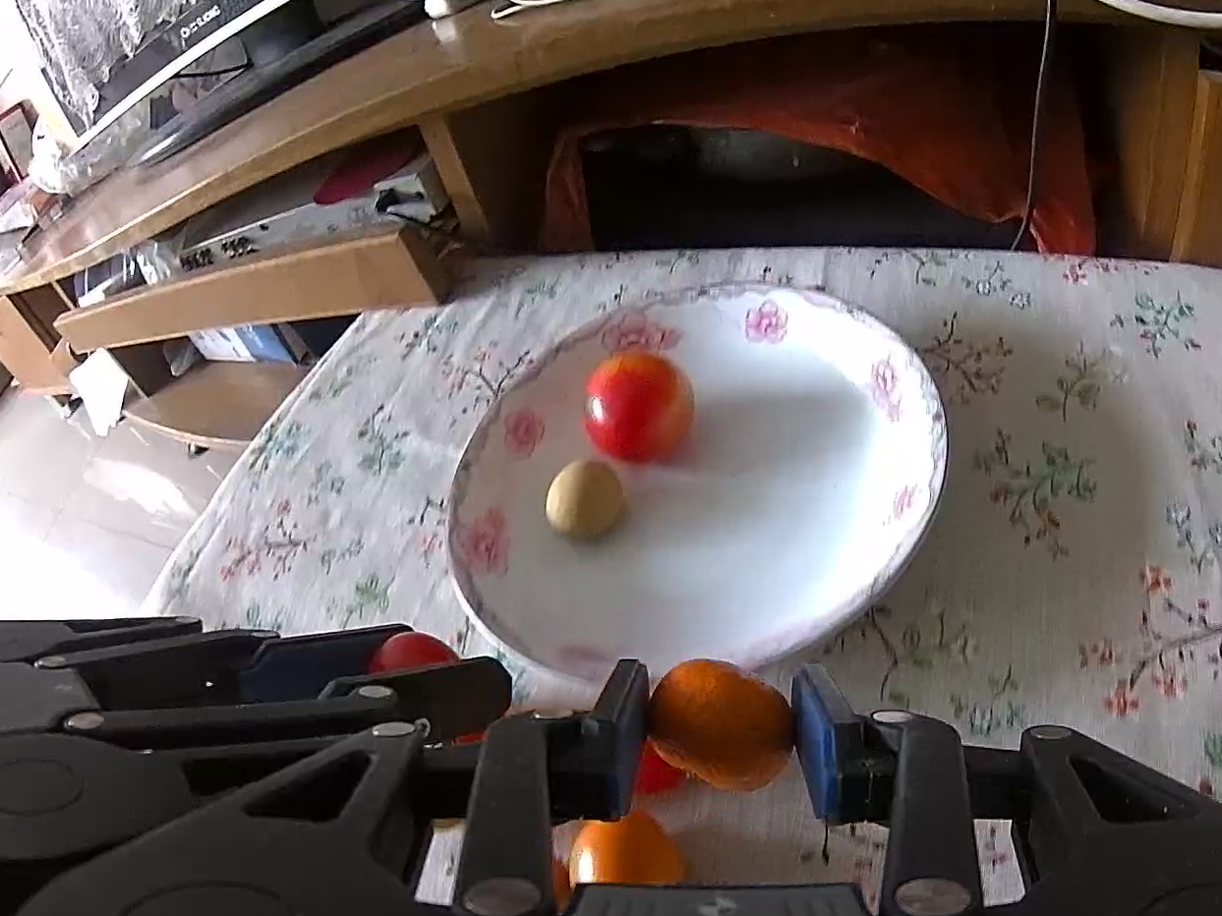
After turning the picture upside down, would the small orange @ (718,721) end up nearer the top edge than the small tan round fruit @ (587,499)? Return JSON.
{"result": "yes"}
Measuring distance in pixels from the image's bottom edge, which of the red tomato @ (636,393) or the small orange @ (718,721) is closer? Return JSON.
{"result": "the small orange"}
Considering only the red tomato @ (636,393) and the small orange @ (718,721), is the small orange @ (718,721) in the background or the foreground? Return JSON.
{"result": "the foreground"}
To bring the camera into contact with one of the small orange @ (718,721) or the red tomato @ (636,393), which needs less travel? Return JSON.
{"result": "the small orange"}
